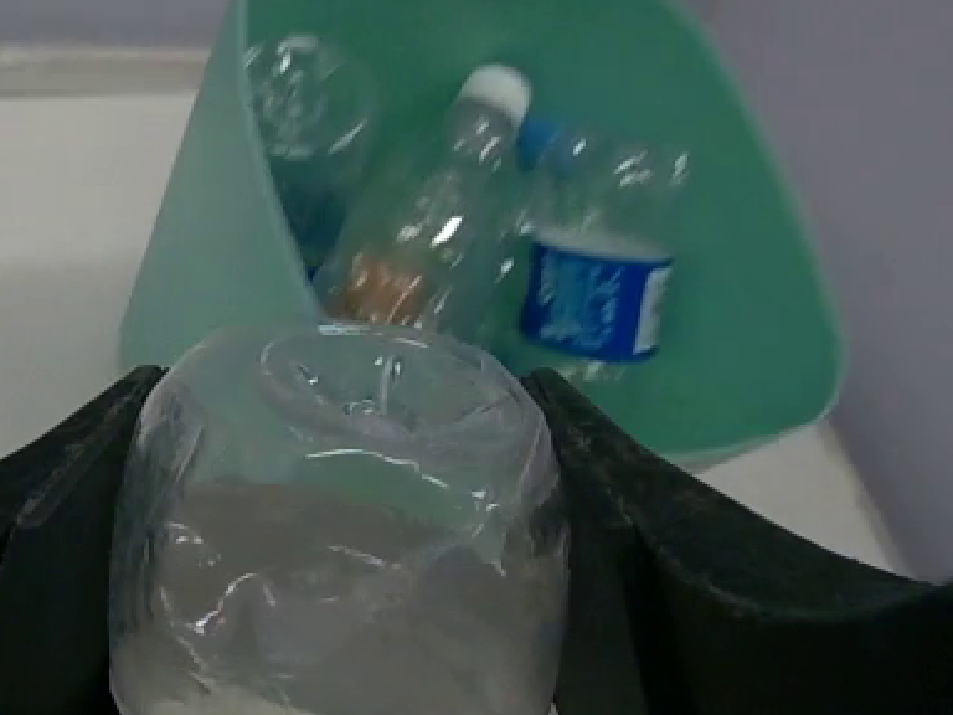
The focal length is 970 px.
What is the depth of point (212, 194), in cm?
30.6
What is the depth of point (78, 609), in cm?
9.9
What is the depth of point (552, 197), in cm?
41.1
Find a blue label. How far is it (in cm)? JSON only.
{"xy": [589, 304], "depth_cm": 38.0}
